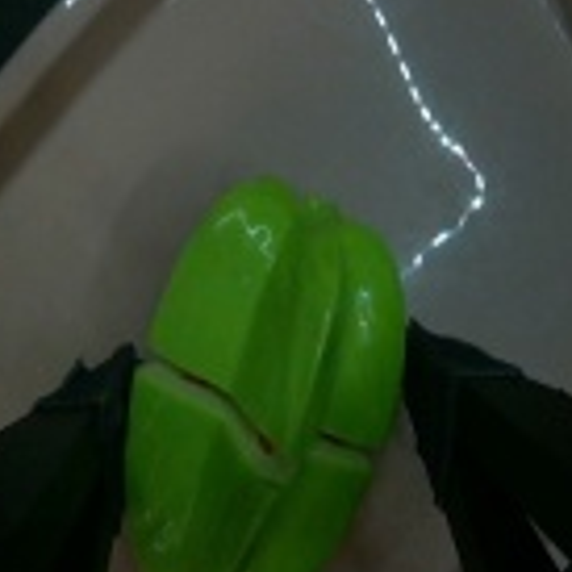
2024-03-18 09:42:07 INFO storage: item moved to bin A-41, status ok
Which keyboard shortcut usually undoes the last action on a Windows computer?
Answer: Ctrl+Z
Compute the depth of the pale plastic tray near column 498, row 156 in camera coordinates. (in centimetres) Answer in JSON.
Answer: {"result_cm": 17.5}
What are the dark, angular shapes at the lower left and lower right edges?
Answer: The gripper's fingers
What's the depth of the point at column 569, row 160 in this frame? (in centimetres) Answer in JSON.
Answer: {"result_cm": 17.7}
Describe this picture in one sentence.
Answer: A shiny, ridged green object that looks like a starfruit, with cracks or cuts across it, sits between two dark gripper fingers over a pale, tray-like surface.
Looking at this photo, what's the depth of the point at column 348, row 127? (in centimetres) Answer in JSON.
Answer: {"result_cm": 17.0}
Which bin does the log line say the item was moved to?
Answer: A-41
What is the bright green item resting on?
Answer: A pale, tray-like surface
